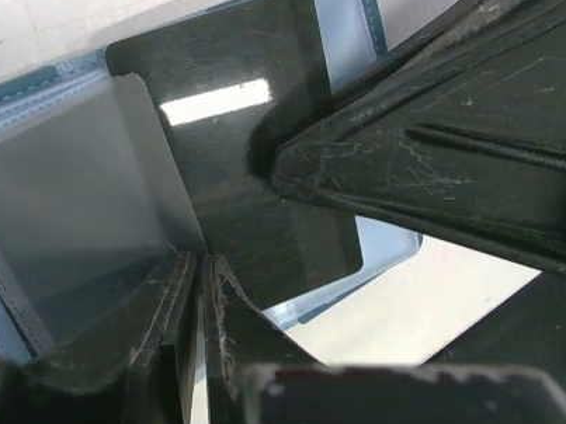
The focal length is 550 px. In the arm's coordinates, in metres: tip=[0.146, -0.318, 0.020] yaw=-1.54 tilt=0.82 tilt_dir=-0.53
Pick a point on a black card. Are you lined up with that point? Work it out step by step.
Black card: pixel (233, 76)
Going straight down, the gripper lands at: (180, 249)
Offset right in the image ~ 0.009 m
Offset up in the image ~ 0.049 m
Image right, in the arm's axes = (cos(yaw), sin(yaw)) = (cos(-1.54), sin(-1.54)) = (0.031, -1.000)
Image up, in the arm's axes = (-sin(yaw), cos(yaw)) = (1.000, 0.031)
Move = offset right * image right + offset up * image up = 0.009 * (0.031, -1.000) + 0.049 * (1.000, 0.031) = (0.049, -0.007) m
Target = tip + move = (0.146, -0.318) + (0.049, -0.007) = (0.195, -0.325) m
Length of the move = sqrt(0.049**2 + (-0.007)**2) = 0.049 m
Lined up (within 0.02 m)? 0.049 >= 0.02, so no
